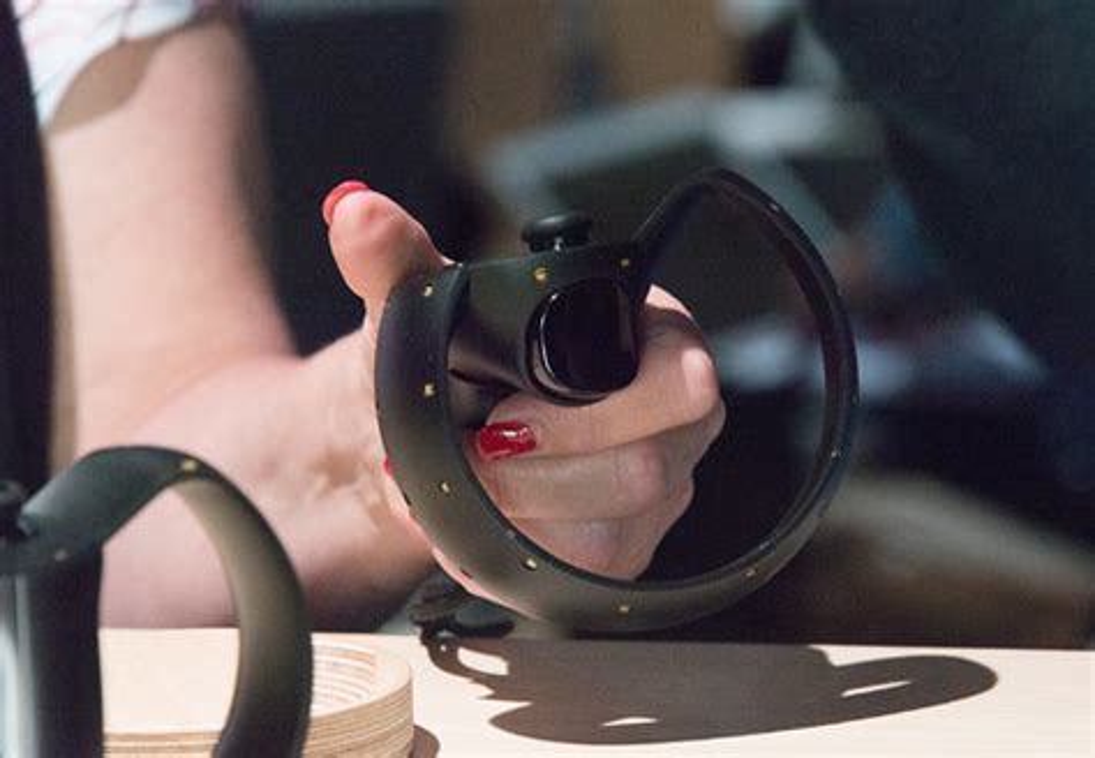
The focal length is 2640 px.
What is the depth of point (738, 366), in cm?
77.5
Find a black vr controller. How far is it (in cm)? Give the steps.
Position in the image: (580, 363)
Endpoints: (391, 456), (844, 313)
Apparent size = √((844 - 391)² + (456 - 313)²) = 475 px
Actual size ≈ 10.5 cm
Depth = focal length × actual size / apparent size = 2640 × 10.5 / 475 = 58.4 cm
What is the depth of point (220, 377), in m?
0.810
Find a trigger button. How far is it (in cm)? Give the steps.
Position in the image: (585, 340)
Endpoints: (571, 398), (601, 280)
Apparent size = √((601 - 571)² + (398 - 280)²) = 122 px
Actual size ≈ 2.7 cm
Depth = focal length × actual size / apparent size = 2640 × 2.7 / 122 = 58.4 cm
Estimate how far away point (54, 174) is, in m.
0.817
